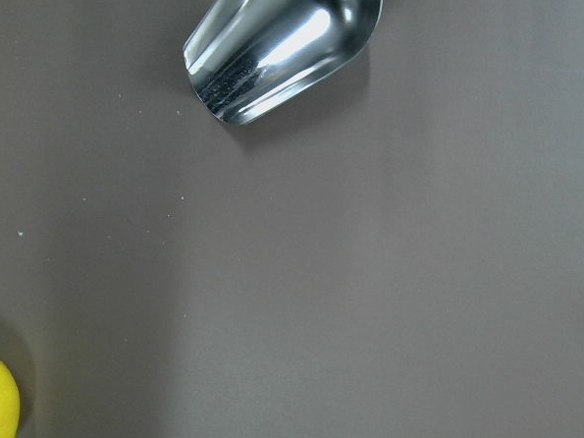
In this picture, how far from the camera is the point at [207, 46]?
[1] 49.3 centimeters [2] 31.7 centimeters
2

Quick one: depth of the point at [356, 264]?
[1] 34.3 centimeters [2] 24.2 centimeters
1

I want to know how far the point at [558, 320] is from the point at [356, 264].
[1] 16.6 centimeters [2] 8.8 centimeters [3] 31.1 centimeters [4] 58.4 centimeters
1

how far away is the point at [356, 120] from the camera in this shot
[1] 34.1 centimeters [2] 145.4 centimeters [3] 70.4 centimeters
1

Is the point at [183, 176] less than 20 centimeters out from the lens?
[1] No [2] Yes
1

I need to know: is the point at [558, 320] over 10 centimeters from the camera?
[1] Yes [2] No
1

